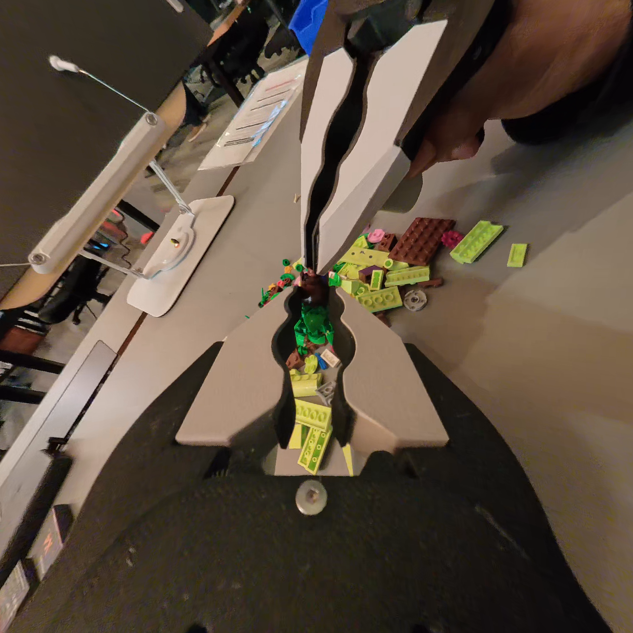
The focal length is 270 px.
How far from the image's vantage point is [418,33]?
99mm

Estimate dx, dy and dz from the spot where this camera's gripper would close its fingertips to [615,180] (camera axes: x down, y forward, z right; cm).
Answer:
(-7.0, 1.3, 18.6)

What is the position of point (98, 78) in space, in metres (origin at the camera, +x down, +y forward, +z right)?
(-0.250, 0.279, -0.229)

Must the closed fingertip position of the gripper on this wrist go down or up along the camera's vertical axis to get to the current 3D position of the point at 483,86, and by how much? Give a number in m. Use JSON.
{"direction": "up", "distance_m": 0.092}

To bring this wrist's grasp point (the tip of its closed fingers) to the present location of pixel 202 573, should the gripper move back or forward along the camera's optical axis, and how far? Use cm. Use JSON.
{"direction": "back", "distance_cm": 11.1}

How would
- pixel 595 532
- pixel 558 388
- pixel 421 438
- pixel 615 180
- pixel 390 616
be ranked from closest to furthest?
pixel 390 616
pixel 421 438
pixel 595 532
pixel 558 388
pixel 615 180

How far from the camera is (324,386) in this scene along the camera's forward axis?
0.649ft

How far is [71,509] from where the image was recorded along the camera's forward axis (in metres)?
0.295

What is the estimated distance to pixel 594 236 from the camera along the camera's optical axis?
15.8 centimetres

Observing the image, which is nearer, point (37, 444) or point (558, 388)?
point (558, 388)

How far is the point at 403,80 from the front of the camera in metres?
0.101

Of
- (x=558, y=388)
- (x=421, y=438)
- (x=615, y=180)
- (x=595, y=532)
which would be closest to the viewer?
(x=421, y=438)

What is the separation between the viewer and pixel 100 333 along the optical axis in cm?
46.9

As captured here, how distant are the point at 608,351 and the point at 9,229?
483 millimetres

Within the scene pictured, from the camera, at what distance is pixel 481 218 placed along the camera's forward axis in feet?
0.658

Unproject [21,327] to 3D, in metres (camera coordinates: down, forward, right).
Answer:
(0.130, 3.036, -3.367)

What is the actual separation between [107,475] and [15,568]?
1.375 ft

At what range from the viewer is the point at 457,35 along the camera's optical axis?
3.52 inches

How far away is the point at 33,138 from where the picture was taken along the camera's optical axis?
0.865ft

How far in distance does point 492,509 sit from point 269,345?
0.233 feet

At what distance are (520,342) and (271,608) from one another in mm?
173

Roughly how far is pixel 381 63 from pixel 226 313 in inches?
10.22

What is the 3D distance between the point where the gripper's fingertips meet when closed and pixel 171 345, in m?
0.268

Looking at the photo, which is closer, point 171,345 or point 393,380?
point 393,380

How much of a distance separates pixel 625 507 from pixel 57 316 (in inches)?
89.78

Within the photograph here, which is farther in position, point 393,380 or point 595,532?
point 595,532

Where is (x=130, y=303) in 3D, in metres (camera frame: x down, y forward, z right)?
(-0.022, 0.451, -0.316)
